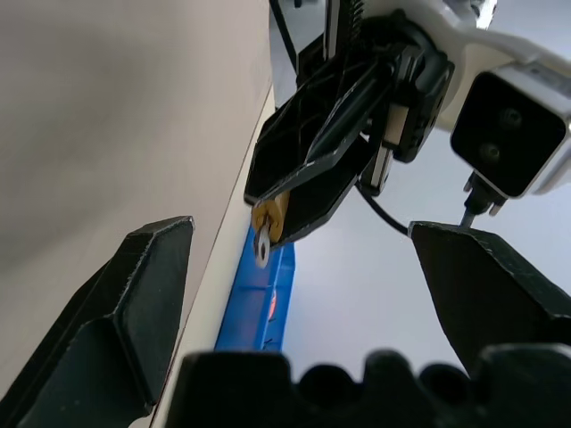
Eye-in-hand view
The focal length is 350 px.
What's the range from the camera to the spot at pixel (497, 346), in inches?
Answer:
2.7 in
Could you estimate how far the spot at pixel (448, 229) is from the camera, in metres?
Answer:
0.087 m
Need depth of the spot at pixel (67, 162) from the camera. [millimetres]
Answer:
155 mm
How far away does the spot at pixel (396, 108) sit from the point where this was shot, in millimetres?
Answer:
127 mm
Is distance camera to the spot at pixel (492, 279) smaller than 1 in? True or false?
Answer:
False
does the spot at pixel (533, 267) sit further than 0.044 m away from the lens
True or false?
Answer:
True
